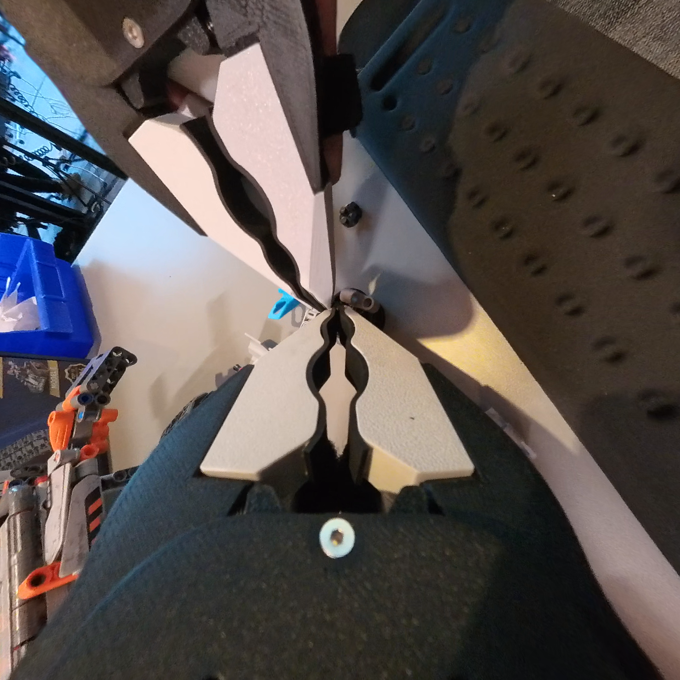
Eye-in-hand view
<question>How far away does the blue bin at 44,290 sit from the point where this was shot, in cm?</question>
<answer>About 36.4 cm.</answer>
<question>For this image, determine the depth of the spot at pixel 480,14. In cm, please.</question>
<answer>About 14.7 cm.</answer>
<question>Straight-line distance, the spot at pixel 647,10 to the blue bin at 44,290, in cm?</question>
<answer>About 146.0 cm.</answer>
<question>Say how far the spot at pixel 352,456 is from the spot at pixel 480,14. In cm, please.</question>
<answer>About 22.2 cm.</answer>
